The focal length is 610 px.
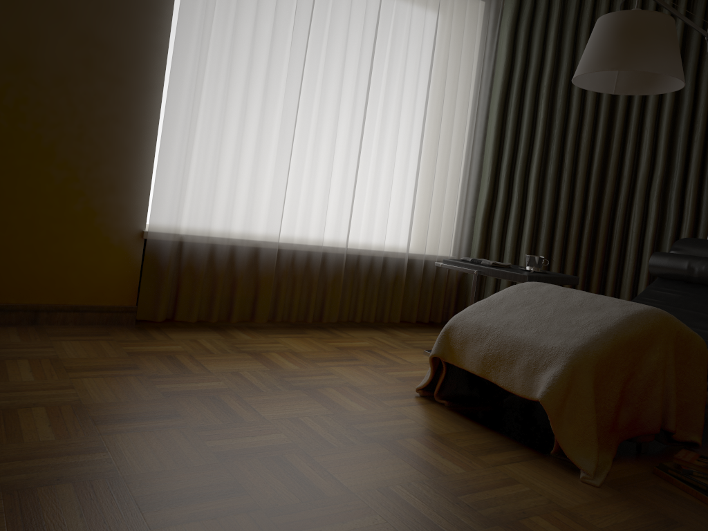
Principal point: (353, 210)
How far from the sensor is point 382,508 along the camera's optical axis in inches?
59.7

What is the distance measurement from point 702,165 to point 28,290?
3.92m

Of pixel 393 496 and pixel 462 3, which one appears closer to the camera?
pixel 393 496

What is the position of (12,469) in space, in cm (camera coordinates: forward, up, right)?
(147, -62, -82)

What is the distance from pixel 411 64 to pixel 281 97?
0.93 metres

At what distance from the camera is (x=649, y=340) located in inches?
83.5

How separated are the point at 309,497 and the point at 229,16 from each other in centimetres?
240

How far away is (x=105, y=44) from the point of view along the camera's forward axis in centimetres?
289

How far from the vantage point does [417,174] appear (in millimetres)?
3849

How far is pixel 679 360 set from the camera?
2.25m

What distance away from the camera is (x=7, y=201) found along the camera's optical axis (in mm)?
2719

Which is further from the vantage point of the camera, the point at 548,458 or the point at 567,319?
the point at 567,319

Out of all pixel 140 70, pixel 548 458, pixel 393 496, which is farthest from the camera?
pixel 140 70

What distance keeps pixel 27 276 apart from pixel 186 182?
0.83 m

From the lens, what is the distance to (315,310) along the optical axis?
11.7ft

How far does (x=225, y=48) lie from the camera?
3.13 m

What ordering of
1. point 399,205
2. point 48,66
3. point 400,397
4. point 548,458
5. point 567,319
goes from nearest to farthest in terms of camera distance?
point 548,458
point 567,319
point 400,397
point 48,66
point 399,205

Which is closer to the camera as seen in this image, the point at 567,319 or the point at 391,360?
the point at 567,319

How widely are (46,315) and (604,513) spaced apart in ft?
8.01

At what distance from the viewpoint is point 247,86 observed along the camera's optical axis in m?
3.18

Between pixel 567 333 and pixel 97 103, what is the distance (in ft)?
7.55

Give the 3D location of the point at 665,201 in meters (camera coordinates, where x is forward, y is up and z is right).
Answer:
(3.91, 0.06, 1.99)

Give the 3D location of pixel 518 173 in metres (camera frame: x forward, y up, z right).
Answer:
(4.02, 0.24, 1.08)
